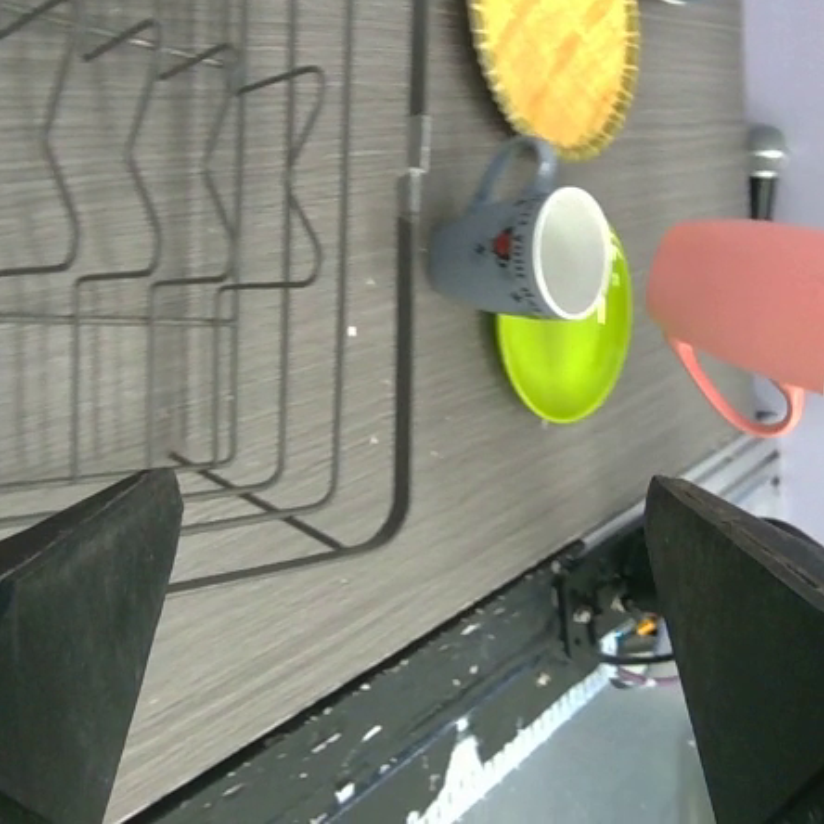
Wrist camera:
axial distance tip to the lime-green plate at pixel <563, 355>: 29.3 cm
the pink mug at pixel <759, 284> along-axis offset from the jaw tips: 20.9 cm
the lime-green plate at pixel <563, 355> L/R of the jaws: right
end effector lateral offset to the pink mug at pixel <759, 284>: right: 17.1 cm
